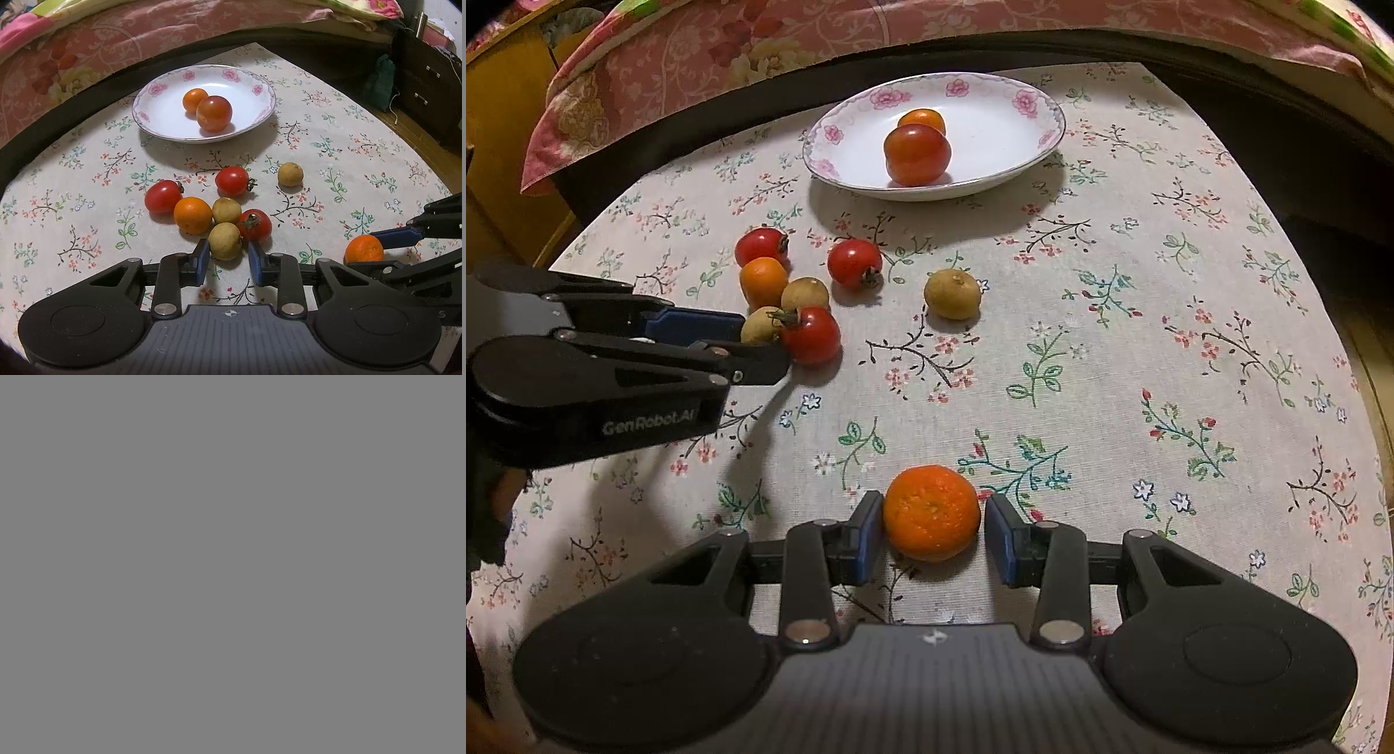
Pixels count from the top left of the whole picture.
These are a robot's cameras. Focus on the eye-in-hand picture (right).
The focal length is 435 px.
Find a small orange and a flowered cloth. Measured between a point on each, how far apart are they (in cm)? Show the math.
Small orange: at (932, 513), depth: about 12.9 cm
Flowered cloth: at (1133, 360), depth: about 19.0 cm
Gap in the image plane: about 11.0 cm
Depth gap = 19.0 - 12.9 = 6.1 cm
Distance = sqrt(gap in the image plane^2 + depth gap^2) = sqrt(11.0^2 + 6.1^2) = 12.6 cm
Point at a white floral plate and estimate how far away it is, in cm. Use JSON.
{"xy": [1041, 105], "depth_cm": 25.5}
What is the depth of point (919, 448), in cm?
18.5
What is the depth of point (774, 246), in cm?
22.9
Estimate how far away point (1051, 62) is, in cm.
28.9
